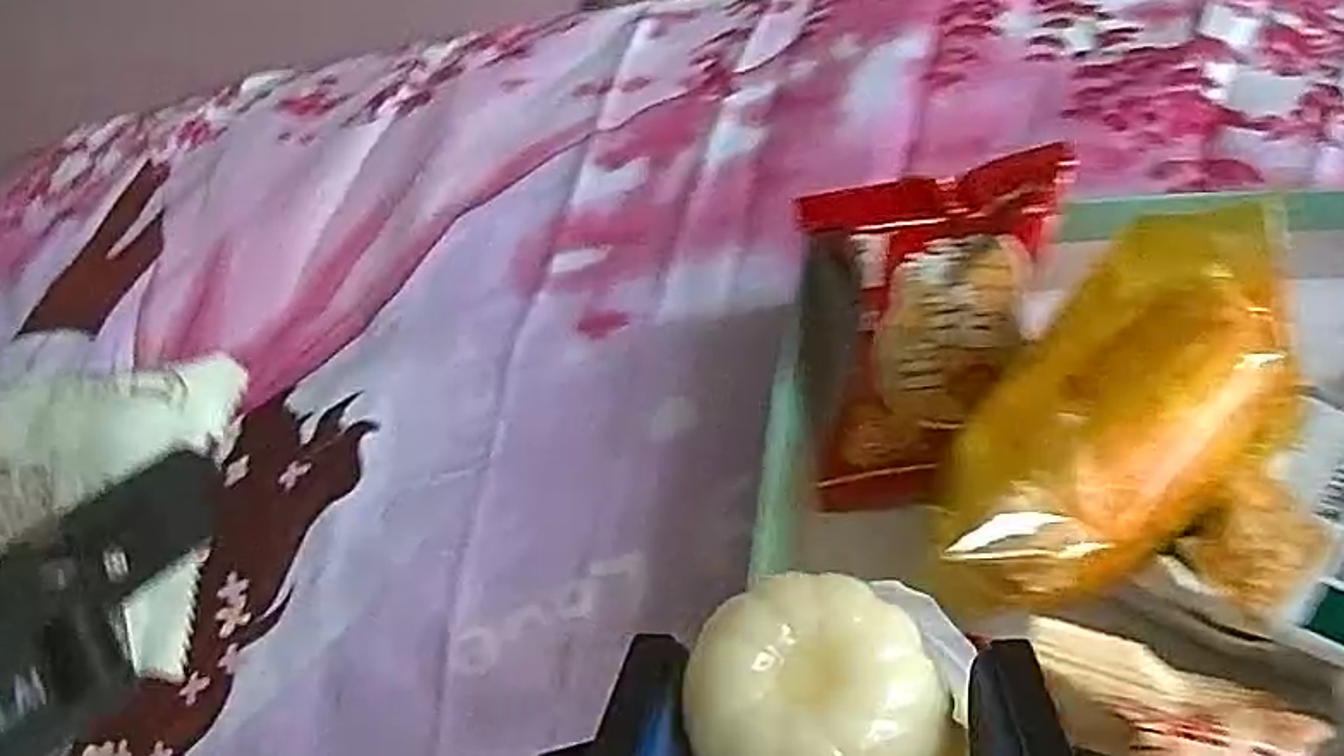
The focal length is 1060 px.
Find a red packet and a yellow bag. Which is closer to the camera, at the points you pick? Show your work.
Red packet: pixel (938, 256), depth ≈ 24.3 cm
Yellow bag: pixel (1128, 411), depth ≈ 19.4 cm
Comparison: 19.4 < 24.3
Answer: yellow bag
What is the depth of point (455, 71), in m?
0.423
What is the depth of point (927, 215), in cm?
25.3
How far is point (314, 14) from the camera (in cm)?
53.7
